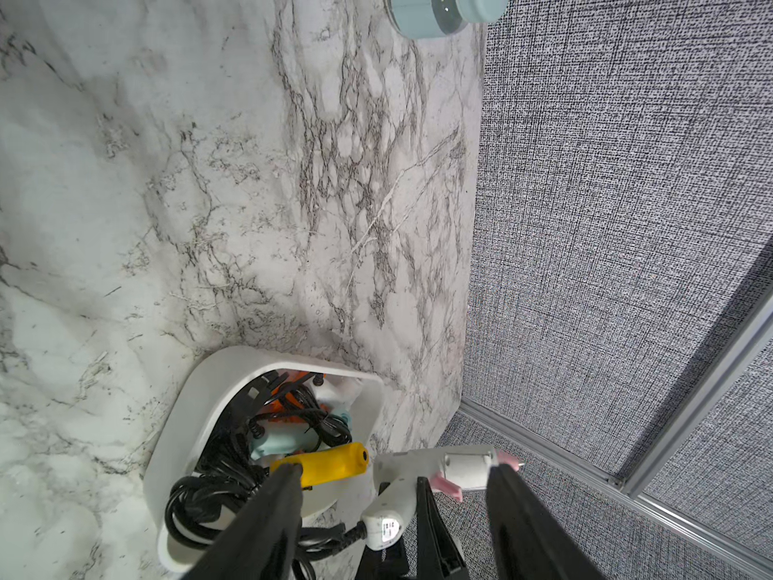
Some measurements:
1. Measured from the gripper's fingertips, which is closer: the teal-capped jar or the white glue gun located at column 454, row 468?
The white glue gun
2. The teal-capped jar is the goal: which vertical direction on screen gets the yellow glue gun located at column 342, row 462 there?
Up
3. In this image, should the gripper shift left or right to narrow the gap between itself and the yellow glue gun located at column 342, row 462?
Left
